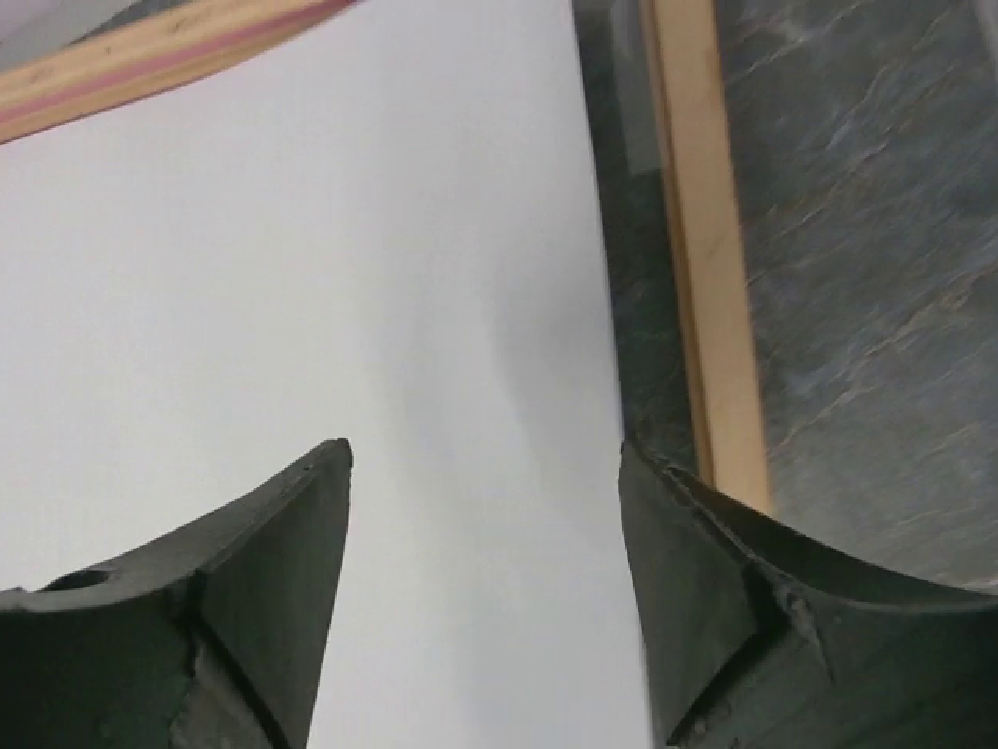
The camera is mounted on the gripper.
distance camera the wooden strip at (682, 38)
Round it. about 21 centimetres
